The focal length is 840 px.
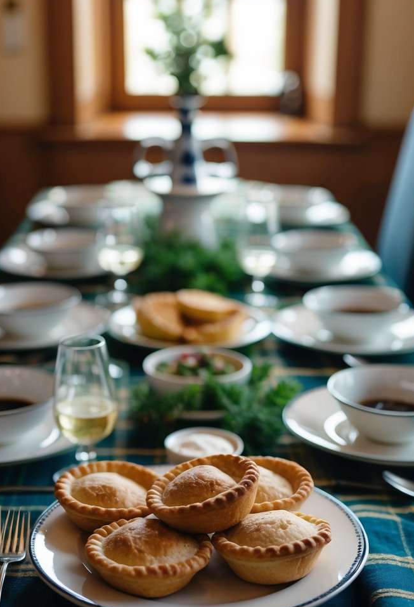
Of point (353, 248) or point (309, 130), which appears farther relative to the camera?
point (309, 130)

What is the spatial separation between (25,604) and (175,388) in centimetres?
48

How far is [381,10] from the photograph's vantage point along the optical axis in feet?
11.6

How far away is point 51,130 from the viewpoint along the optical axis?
3655 mm

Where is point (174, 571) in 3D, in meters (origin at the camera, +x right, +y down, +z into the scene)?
(-0.03, 0.22, 0.68)

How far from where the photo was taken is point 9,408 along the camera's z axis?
110 cm

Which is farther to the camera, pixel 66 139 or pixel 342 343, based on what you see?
pixel 66 139

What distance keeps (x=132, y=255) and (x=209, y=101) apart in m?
2.58

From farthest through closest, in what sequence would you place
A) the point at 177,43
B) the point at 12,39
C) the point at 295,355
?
the point at 12,39, the point at 177,43, the point at 295,355

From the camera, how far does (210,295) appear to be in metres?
1.60

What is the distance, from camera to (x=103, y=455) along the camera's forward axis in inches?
41.5

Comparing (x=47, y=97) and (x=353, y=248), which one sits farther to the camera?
(x=47, y=97)

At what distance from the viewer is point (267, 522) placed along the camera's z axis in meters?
0.73

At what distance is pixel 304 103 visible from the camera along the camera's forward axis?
4.15 metres

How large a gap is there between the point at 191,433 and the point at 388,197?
9.53ft

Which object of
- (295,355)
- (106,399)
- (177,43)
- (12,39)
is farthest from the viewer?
(12,39)

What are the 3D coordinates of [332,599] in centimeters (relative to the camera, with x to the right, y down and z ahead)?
(12, 27, 77)

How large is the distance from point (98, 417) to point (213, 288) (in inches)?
31.7

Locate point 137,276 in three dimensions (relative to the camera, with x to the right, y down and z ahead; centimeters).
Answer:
(-16, -6, 196)

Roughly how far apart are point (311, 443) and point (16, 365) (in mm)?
559

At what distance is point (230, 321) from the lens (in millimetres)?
1459

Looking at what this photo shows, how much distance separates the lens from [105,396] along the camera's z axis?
0.97 m

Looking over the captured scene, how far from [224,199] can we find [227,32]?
1.61 meters
